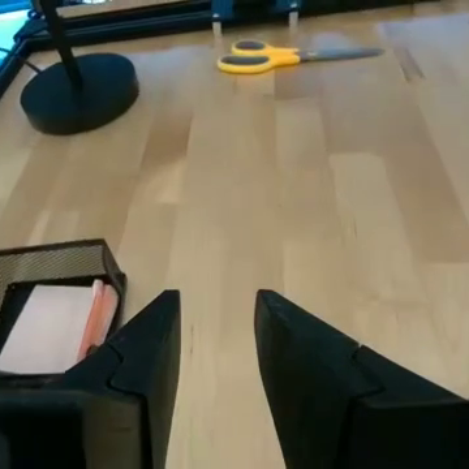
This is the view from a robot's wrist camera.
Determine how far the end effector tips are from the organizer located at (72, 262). 9.7 inches
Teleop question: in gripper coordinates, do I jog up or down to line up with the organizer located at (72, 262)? down
